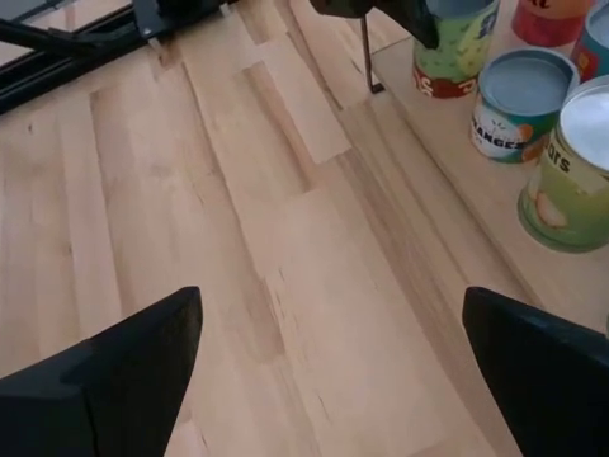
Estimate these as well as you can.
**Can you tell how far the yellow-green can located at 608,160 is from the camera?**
213 mm

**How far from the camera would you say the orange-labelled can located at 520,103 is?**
294 mm

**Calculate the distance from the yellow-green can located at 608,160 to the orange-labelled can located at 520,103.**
97 mm

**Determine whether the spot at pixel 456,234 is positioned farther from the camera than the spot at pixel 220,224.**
no

